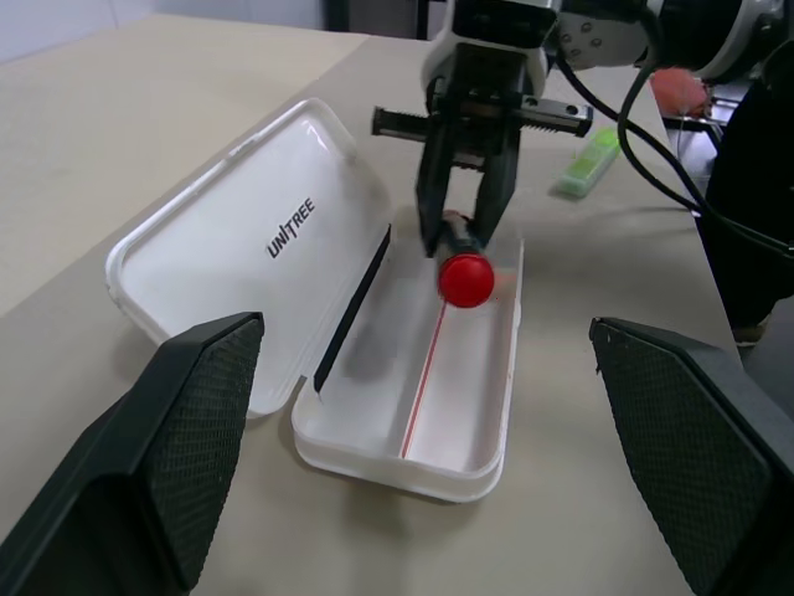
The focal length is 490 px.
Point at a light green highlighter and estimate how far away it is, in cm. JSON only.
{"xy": [584, 160], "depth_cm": 39.7}
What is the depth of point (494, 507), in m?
0.187
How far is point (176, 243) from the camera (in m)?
0.188
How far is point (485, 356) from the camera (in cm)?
24.3
